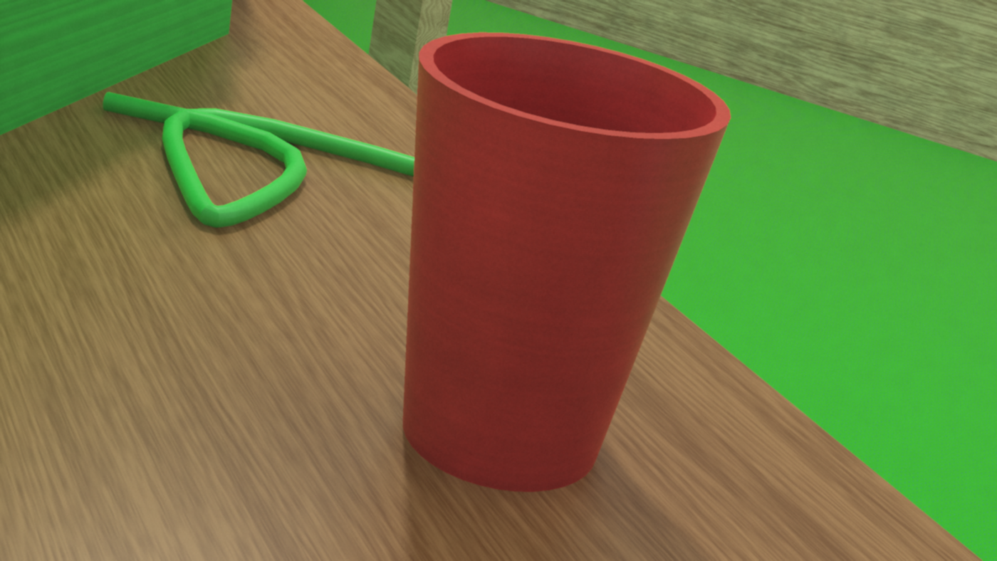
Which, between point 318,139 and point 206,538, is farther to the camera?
point 318,139

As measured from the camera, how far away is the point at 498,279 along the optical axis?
10.88 inches

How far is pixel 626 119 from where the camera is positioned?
12.42 inches

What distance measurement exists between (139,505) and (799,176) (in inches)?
115.79

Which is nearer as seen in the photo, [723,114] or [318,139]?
[723,114]

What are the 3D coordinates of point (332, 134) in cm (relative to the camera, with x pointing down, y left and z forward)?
(-5.0, 5.7, 47.1)

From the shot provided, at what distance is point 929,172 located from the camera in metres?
3.32

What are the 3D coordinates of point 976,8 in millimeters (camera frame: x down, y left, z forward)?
(-683, -1199, 3439)

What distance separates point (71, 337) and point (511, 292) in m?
0.12

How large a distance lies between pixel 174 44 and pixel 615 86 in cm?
27.1

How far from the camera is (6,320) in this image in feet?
1.08

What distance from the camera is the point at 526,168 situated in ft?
0.86

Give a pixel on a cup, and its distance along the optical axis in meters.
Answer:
(540, 245), 0.270 meters

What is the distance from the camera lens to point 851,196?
3041 millimetres

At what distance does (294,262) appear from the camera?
0.39 metres

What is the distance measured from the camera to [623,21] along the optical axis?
391.1cm

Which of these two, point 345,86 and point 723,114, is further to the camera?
point 345,86

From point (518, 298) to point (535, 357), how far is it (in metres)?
0.01
